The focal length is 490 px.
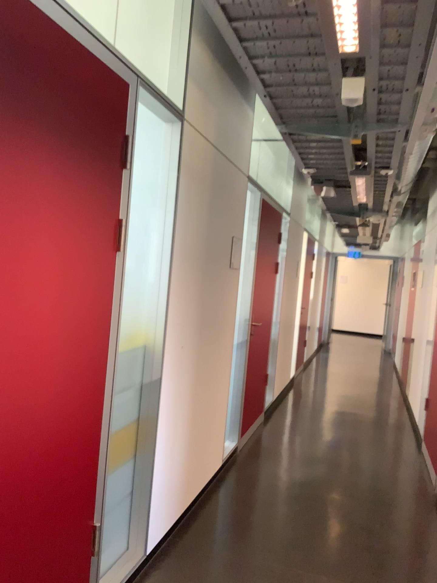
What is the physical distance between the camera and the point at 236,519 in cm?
290

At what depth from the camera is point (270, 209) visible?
170 inches

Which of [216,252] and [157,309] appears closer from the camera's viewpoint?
[157,309]

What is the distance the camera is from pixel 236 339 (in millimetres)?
3617

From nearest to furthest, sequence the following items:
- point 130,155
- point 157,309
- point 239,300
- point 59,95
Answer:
point 59,95, point 130,155, point 157,309, point 239,300

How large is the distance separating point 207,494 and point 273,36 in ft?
8.77

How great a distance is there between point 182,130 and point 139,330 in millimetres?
958

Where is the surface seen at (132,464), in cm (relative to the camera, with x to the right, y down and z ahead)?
(-41, 83, 231)

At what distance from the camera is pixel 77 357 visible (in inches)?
63.7

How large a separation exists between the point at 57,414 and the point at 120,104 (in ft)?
3.53

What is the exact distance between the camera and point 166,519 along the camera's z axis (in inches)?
102

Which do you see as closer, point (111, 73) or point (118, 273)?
point (111, 73)

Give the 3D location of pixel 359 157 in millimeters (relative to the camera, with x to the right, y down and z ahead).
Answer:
(949, -897, 3301)

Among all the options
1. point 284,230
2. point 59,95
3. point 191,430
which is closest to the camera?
point 59,95

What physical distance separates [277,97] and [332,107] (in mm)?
270

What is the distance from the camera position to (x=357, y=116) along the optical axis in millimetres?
2453

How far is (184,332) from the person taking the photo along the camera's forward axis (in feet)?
8.41

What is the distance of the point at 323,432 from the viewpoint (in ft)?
15.2

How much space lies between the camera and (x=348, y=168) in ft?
12.3

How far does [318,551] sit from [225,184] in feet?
7.07

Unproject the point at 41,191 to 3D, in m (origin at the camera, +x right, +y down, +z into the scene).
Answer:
(-0.50, -0.27, 1.35)

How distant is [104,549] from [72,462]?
703mm

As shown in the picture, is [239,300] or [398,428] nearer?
[239,300]
